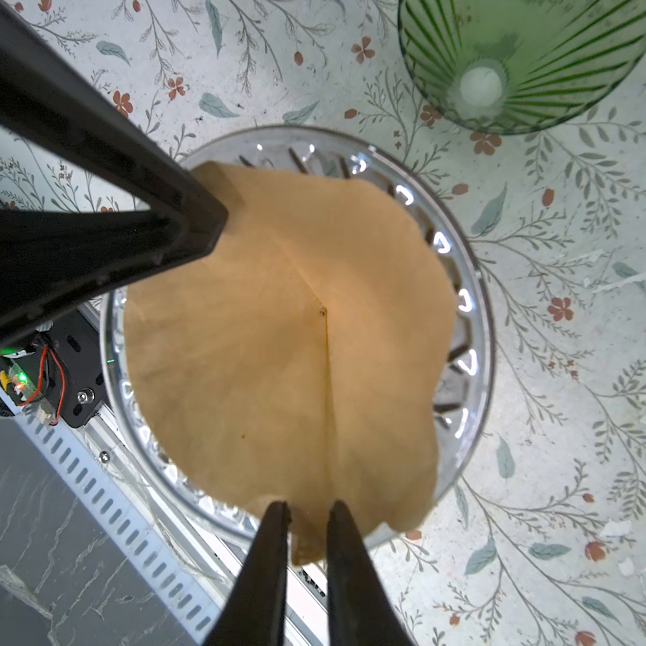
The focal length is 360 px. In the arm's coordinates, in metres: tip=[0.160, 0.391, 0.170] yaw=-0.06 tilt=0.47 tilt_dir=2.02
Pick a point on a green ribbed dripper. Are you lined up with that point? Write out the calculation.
Green ribbed dripper: pixel (511, 63)
Spot straight below the gripper: (306, 518)
Gap right in the picture ≈ 0.087 m
Gap up in the picture ≈ 0.180 m
Picture right, in the arm's axes = (cos(yaw), sin(yaw)) = (cos(-0.06), sin(-0.06)) = (0.998, -0.060)
Picture up, in the arm's axes = (-sin(yaw), cos(yaw)) = (0.060, 0.998)
Move = gap right · picture right + gap up · picture up = 0.087 · (0.998, -0.060) + 0.180 · (0.060, 0.998) = (0.098, 0.174) m
Target = tip + move = (0.160, 0.391) + (0.098, 0.174) = (0.258, 0.565) m
Distance to move = √(0.098² + 0.174²) = 0.200 m
Lined up (within 0.02 m)? 0.200 ≥ 0.02, so no
